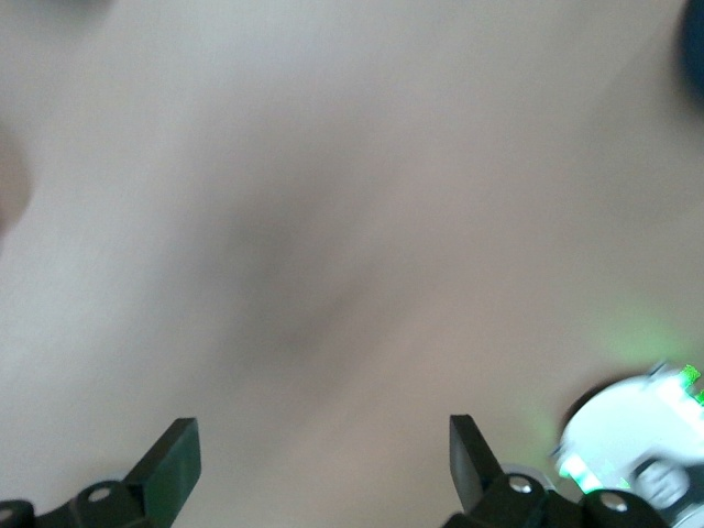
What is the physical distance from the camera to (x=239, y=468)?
49.8 cm

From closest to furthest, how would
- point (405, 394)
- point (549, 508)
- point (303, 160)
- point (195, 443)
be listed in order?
point (549, 508), point (195, 443), point (303, 160), point (405, 394)

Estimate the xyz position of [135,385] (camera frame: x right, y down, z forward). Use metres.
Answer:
(-0.218, 0.119, 0.421)

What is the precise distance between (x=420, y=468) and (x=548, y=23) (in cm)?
50.0

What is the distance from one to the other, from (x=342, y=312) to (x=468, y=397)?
199mm

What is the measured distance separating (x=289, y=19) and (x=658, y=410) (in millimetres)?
572

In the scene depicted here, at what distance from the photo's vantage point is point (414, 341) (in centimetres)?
45.1

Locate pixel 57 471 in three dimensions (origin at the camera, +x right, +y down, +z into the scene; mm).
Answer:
(-323, 223, 458)

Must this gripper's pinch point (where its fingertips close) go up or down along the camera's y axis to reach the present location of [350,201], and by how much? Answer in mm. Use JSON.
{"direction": "up", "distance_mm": 115}

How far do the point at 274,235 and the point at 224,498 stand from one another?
35.8 centimetres

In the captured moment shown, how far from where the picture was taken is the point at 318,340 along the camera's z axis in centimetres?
43.1

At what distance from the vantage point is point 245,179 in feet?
1.131

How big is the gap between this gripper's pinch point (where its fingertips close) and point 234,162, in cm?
23.9

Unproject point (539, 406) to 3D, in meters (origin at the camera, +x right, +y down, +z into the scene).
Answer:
(0.230, 0.176, 0.527)

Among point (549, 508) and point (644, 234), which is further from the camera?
point (644, 234)

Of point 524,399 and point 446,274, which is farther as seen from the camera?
point 524,399

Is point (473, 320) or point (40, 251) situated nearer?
point (40, 251)

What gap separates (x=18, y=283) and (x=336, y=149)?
0.952ft

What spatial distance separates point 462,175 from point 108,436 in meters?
0.446

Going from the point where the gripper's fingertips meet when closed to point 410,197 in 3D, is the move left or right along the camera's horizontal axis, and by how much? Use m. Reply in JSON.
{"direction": "right", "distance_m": 0.060}

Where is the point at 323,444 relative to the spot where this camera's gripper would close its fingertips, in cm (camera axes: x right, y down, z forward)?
(-2.6, 15.2, 33.7)

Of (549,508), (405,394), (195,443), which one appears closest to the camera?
(549,508)

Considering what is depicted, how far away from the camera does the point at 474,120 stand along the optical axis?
1.152 feet

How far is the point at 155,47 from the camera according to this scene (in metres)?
0.293

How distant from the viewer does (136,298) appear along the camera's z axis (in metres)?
0.378

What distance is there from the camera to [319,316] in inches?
16.45

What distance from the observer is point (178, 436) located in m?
0.134
